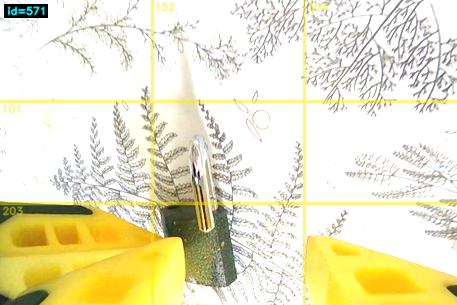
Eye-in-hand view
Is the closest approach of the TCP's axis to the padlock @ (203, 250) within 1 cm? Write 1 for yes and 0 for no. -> 0
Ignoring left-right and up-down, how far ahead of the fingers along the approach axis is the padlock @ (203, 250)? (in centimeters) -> Roughly 2.8 cm.
